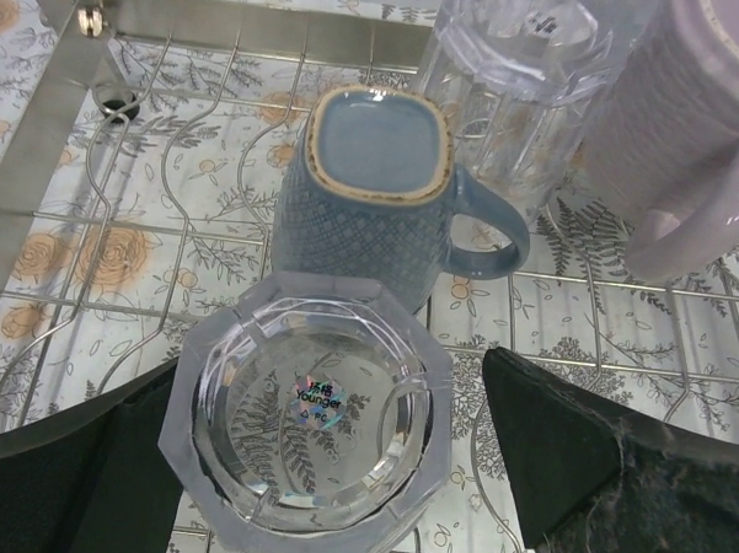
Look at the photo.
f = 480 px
- If the image is cropped to the columns between its right edge and the pale lilac mug @ 678,148's center, is the grey-blue cup @ 370,198's center inside the crop?
- no
- If the camera rolled a half turn around its lens axis, which side of the image would the pale lilac mug @ 678,148 be on, left or right?
- left
